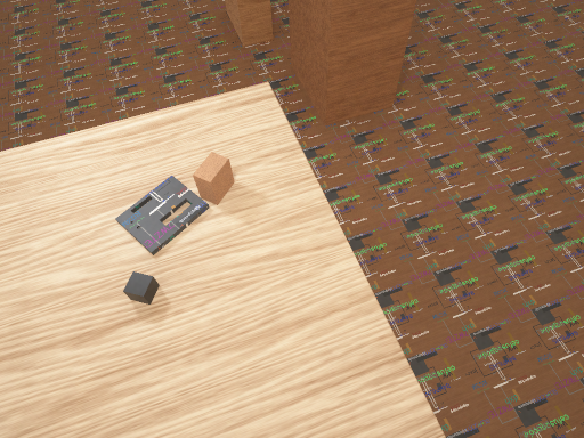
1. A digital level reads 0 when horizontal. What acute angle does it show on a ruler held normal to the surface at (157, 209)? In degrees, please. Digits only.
90
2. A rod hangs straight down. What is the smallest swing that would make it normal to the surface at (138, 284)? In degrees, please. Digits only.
0
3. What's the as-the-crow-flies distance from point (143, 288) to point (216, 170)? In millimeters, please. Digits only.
248
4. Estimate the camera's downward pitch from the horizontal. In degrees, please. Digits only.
57
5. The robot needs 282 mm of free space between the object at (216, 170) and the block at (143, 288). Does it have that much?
No
